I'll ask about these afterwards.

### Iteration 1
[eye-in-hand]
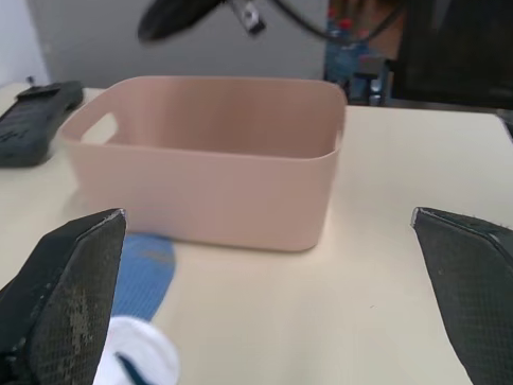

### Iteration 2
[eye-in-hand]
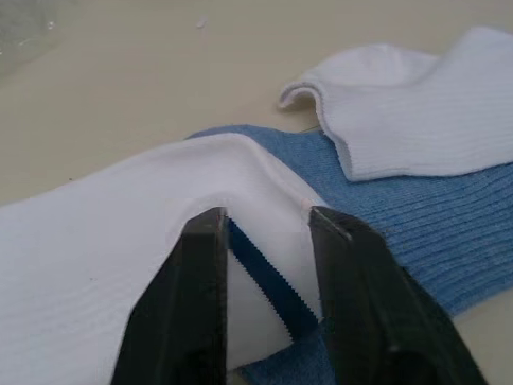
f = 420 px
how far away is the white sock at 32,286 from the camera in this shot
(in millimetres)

112 mm.

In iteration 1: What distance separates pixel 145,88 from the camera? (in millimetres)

448 mm.

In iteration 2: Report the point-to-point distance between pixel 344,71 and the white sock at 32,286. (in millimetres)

142 mm.

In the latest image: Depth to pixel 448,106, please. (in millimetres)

154 mm.

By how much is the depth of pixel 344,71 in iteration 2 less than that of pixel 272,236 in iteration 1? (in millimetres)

154 mm.

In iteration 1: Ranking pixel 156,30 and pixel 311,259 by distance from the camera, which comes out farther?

Pixel 311,259.

